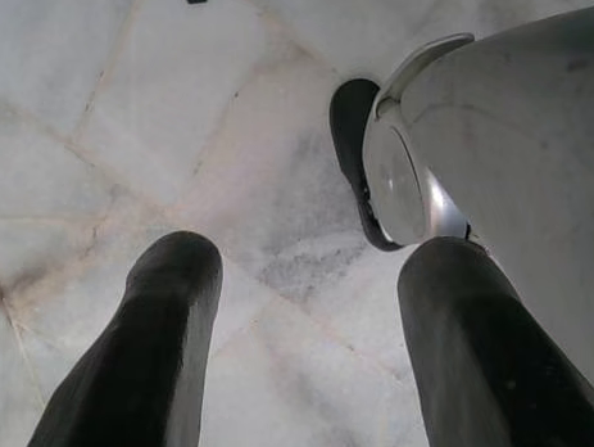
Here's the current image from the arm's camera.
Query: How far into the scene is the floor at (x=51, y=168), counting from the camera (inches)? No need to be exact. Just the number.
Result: 23
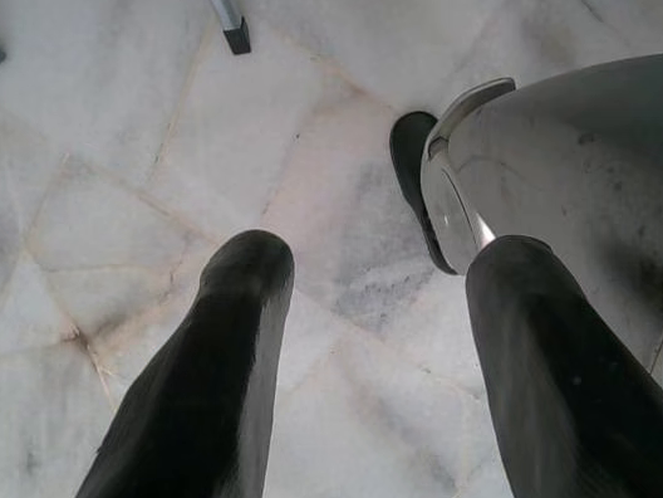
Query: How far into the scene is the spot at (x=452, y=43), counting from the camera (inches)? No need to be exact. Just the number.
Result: 21
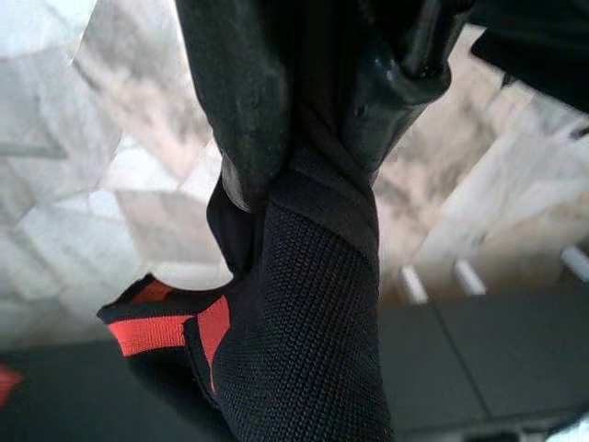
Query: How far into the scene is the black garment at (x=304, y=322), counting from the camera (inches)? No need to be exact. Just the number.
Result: 2
